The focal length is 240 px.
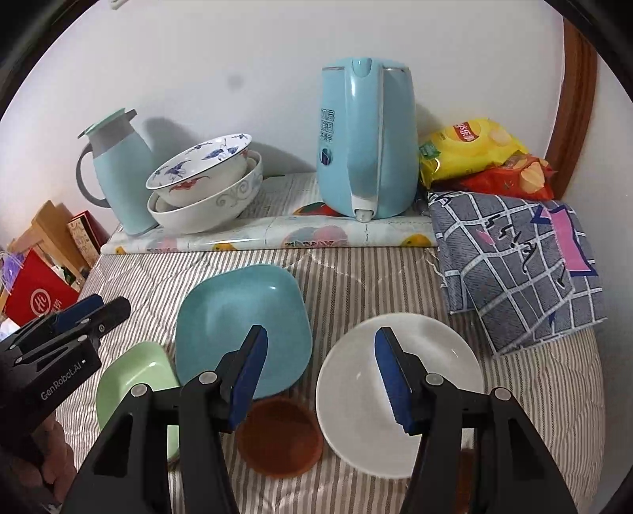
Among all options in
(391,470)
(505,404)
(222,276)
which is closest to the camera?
(505,404)

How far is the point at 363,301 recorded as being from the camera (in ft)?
0.83

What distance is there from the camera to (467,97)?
0.28 m

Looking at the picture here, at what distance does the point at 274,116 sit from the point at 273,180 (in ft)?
0.39

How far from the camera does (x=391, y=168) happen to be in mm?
254

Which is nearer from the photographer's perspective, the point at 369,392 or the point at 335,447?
the point at 335,447

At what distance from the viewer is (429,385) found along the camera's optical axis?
68mm

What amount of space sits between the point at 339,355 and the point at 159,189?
0.981ft

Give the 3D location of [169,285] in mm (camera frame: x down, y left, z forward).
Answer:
(22, 213, 295)

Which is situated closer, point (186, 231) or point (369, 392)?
point (369, 392)

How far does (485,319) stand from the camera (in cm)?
18.0

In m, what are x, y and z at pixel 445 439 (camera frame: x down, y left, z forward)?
(0.044, -0.032, 0.045)

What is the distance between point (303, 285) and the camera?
0.27m

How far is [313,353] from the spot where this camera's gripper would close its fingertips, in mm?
105

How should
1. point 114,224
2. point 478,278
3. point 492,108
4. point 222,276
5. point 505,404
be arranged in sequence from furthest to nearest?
point 114,224 > point 492,108 > point 222,276 > point 478,278 > point 505,404

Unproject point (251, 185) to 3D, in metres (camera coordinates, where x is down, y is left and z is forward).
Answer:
(-0.114, 0.095, 0.305)

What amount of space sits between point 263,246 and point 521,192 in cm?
34.9

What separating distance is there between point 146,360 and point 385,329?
245 mm

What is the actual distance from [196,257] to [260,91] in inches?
11.22

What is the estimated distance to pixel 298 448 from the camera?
0.16 metres

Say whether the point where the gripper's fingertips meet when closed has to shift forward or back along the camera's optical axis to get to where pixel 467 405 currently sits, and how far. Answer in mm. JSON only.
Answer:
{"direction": "back", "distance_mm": 69}

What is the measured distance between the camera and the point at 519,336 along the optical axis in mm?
150

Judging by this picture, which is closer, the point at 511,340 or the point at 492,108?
the point at 511,340

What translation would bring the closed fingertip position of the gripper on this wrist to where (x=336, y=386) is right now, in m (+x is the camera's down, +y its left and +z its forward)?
(0.046, -0.009, 0.030)

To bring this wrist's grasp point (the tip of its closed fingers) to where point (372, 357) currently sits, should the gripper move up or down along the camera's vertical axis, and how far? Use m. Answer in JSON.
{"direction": "down", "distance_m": 0.035}

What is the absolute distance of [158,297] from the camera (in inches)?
11.22

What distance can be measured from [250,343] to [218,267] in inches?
9.41
